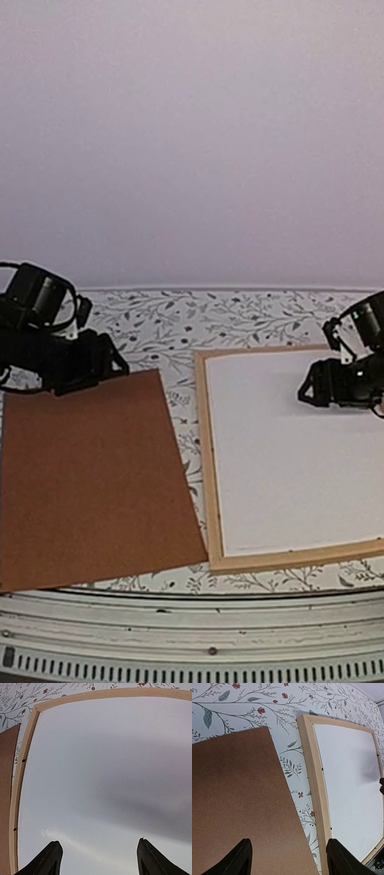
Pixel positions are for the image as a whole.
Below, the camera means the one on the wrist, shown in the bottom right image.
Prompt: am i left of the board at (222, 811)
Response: no

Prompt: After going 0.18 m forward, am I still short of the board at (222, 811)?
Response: no

